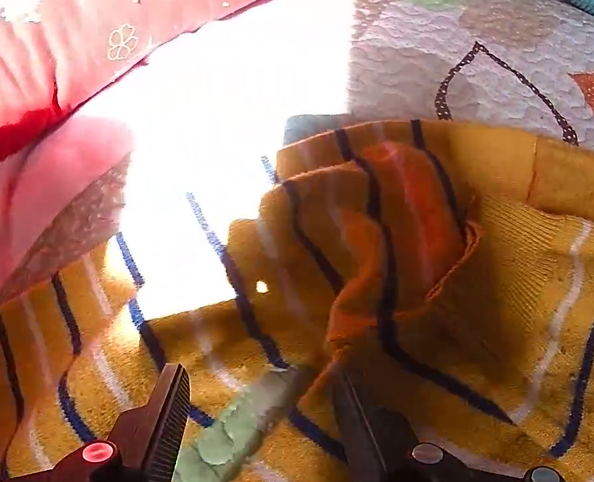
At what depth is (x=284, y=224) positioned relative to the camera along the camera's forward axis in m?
0.165

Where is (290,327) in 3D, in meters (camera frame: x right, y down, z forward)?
(-0.002, 0.033, 0.155)

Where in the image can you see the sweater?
[565,341]

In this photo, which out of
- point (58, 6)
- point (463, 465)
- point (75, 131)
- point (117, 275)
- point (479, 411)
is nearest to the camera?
point (463, 465)

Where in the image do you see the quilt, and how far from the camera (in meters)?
(400, 28), 0.299 meters

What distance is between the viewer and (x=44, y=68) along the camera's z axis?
0.245 metres

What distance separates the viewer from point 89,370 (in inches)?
5.03

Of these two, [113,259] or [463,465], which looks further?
[113,259]

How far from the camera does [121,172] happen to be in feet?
0.779

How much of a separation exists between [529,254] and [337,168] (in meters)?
0.088

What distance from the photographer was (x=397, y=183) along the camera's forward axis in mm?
171

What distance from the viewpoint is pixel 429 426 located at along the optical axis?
0.116m

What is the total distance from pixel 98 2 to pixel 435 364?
319 millimetres

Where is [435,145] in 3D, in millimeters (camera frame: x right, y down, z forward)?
(72, -49, 199)

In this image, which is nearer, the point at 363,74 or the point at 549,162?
the point at 549,162

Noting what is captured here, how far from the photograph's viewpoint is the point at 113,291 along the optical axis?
17.3 cm

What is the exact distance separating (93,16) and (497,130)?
28.8 centimetres

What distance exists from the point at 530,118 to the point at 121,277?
261 millimetres

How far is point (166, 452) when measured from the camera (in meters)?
0.082
